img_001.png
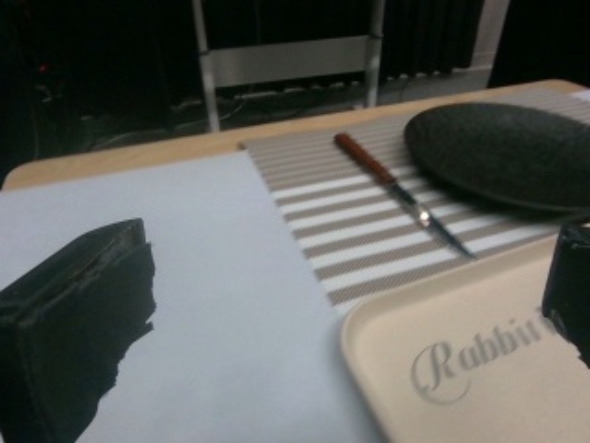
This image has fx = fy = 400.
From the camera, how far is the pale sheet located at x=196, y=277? 26.9 cm
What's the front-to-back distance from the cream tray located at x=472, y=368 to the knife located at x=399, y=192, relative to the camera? 12.9 cm
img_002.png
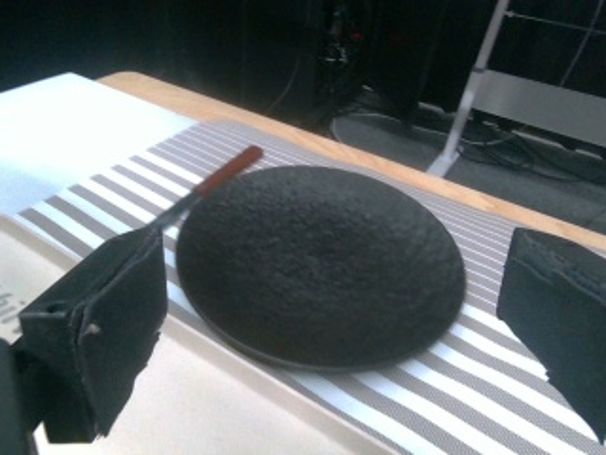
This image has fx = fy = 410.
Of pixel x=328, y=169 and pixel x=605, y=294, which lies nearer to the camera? pixel x=605, y=294
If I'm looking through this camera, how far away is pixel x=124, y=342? 7.2 cm
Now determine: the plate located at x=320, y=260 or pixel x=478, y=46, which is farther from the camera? pixel x=478, y=46
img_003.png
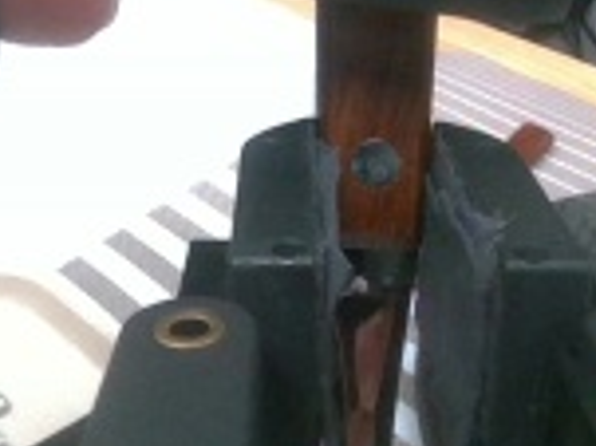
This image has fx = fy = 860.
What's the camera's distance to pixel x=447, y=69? 45.9 cm
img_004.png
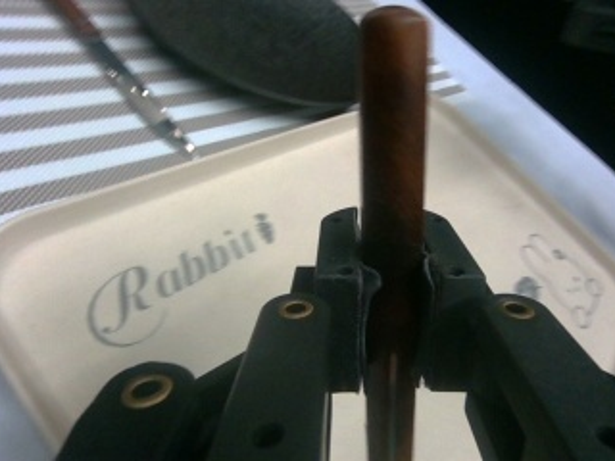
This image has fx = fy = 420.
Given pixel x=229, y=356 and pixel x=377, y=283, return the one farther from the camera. pixel x=229, y=356
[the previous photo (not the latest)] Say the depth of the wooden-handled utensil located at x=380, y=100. 8.6 cm
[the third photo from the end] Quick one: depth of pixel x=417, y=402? 24.0 cm
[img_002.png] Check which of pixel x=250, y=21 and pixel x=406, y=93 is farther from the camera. pixel x=406, y=93
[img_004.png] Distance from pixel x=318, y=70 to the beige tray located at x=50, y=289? 25.2 cm
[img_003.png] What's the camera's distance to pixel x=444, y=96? 43.5 cm
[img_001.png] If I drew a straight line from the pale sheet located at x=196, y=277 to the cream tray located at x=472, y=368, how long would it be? 17.5 cm
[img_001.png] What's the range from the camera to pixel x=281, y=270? 27.2 cm
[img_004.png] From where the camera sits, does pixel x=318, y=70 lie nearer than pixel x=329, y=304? no
